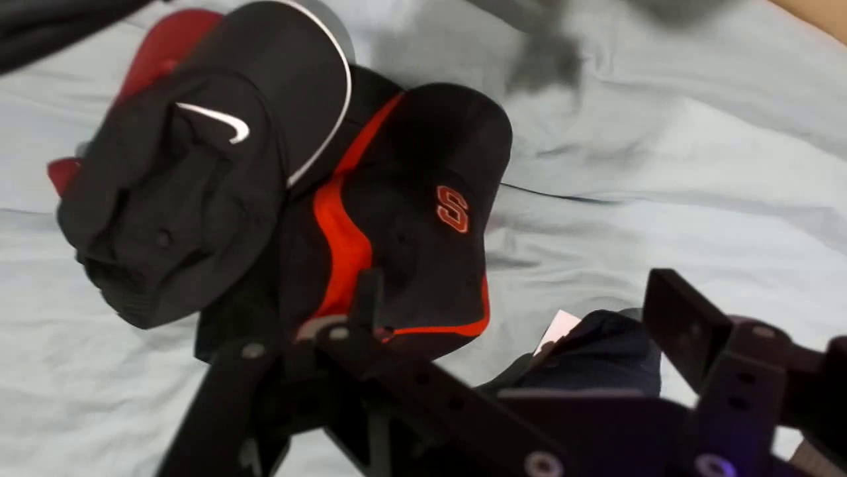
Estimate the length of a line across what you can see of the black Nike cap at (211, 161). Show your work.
Physical size ≈ 13.5 cm
Endpoints: (119, 103), (281, 206)
Size in pixels = √((281 − 119)² + (206 − 103)²) = 192 px
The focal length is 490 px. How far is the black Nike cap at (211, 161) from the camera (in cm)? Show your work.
Distance = focal length × physical size / size in pixels = 490 × 13.5 / 192 = 34.5 cm
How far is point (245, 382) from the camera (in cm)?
9.7
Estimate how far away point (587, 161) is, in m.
0.456
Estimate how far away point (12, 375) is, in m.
0.512
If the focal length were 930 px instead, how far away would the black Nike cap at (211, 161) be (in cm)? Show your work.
Distance = focal length × physical size / size in pixels = 930 × 13.5 / 192 = 65.4 cm
